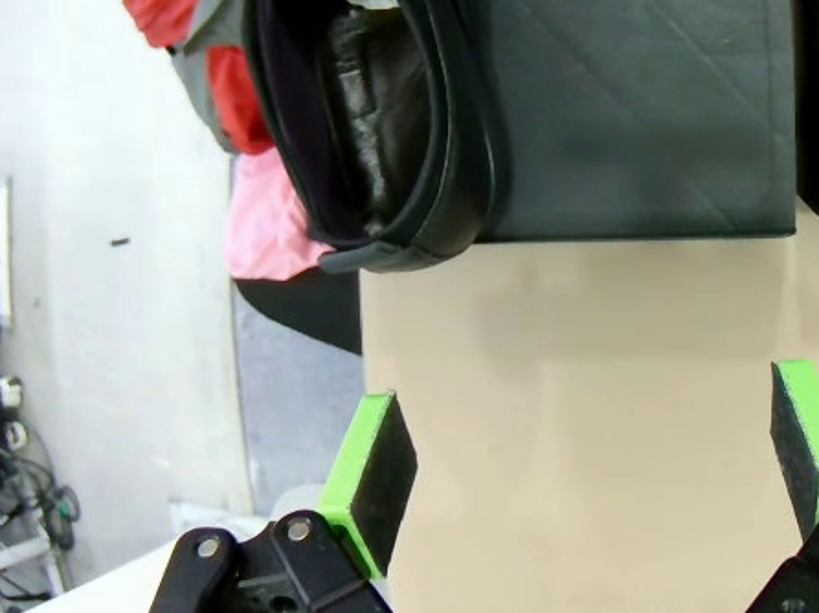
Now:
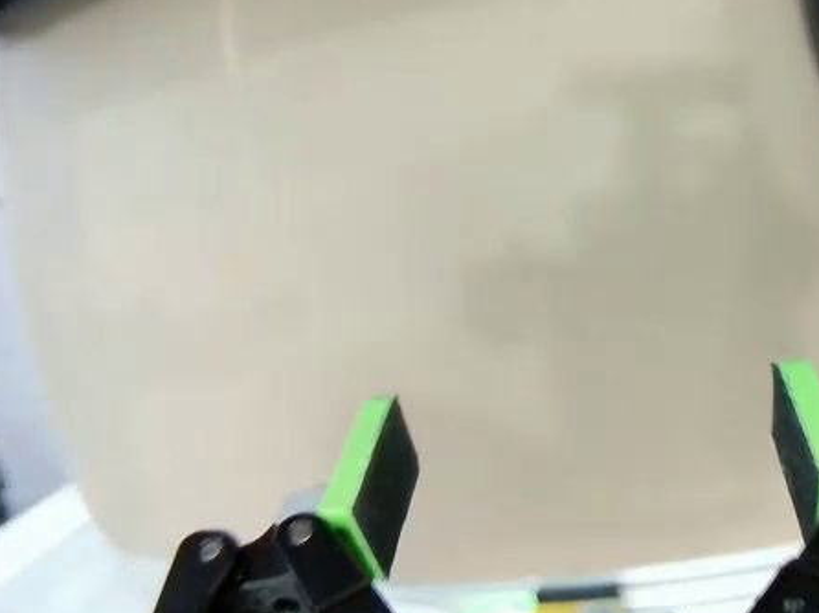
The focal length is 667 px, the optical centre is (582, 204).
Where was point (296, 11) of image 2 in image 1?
out of view
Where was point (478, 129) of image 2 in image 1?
out of view
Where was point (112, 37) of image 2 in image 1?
[616, 283]
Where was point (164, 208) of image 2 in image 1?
[668, 485]
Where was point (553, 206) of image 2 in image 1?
out of view
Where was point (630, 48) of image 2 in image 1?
out of view
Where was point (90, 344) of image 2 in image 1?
[503, 593]
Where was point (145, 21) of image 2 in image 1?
[673, 278]
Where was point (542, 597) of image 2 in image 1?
out of view
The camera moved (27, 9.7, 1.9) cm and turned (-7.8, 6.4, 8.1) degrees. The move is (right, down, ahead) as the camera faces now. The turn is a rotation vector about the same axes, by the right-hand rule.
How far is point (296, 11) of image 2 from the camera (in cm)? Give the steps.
Same point in image 1: out of view, so can't triangulate
Depth by eye ≈ 32.0 cm
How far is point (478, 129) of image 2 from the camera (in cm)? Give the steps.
Same point in image 1: out of view, so can't triangulate
Depth by eye ≈ 32.0 cm
